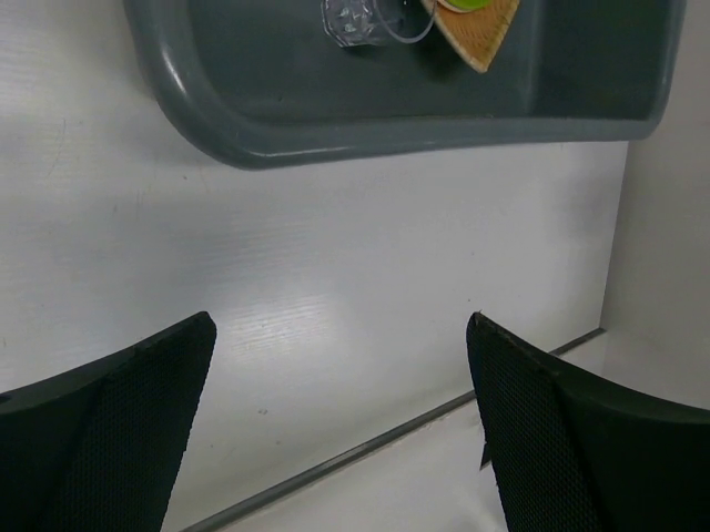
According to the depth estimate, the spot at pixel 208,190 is 32.0 cm from the camera.
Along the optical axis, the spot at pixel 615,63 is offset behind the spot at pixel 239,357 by 8.9 cm.
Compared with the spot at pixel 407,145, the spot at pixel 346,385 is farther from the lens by 20.4 cm.
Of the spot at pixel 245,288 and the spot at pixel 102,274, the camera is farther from the spot at pixel 245,288.
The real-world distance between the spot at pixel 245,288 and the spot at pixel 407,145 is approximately 18.3 cm.
